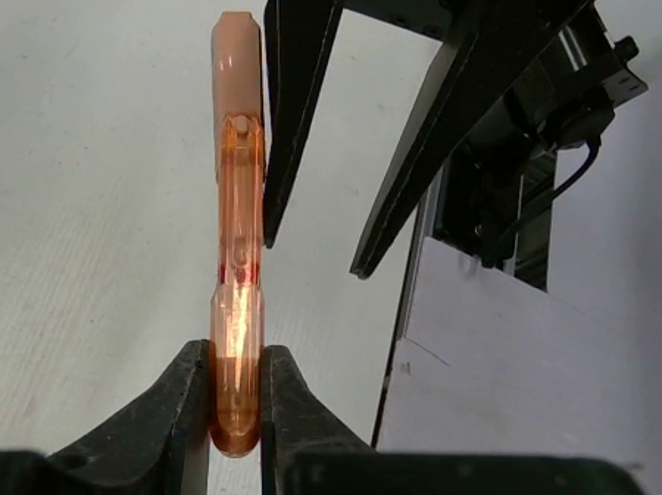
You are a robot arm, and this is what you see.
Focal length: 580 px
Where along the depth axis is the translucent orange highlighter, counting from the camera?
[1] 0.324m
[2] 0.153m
[2] 0.153m
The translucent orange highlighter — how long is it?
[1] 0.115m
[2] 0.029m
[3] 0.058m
[1] 0.115m
